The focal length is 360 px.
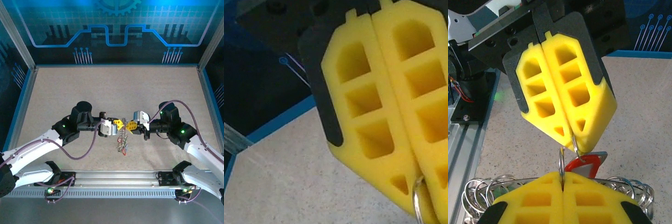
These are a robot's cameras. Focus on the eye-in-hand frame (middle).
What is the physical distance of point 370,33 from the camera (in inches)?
4.05

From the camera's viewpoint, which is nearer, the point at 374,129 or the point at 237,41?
the point at 374,129

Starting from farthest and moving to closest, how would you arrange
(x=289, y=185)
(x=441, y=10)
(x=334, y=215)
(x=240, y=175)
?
1. (x=240, y=175)
2. (x=289, y=185)
3. (x=334, y=215)
4. (x=441, y=10)

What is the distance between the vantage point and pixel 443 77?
9.6 centimetres

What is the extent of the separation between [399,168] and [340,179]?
444 millimetres

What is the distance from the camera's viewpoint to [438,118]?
0.096m

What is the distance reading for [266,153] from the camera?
2.486 ft

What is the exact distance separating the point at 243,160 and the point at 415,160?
75.4cm

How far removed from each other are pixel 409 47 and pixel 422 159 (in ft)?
0.105

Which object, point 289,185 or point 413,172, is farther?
point 289,185

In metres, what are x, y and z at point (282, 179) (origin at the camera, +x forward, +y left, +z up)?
(0.649, 0.094, -0.121)

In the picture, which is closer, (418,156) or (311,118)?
(418,156)

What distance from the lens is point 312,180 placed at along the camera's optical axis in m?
0.584

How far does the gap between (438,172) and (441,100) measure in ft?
0.063

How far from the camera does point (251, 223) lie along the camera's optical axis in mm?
628

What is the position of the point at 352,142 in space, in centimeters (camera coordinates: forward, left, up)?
(10.4, -0.5, -0.9)

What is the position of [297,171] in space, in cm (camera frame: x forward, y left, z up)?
(63.1, 6.5, -10.3)

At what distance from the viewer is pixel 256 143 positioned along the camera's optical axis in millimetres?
819

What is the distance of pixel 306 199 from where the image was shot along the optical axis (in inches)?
22.00

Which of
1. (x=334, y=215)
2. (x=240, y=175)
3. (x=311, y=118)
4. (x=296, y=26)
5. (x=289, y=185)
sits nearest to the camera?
(x=296, y=26)

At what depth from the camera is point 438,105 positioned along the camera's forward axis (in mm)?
93

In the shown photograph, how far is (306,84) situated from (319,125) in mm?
146

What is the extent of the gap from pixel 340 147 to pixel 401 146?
0.063 feet
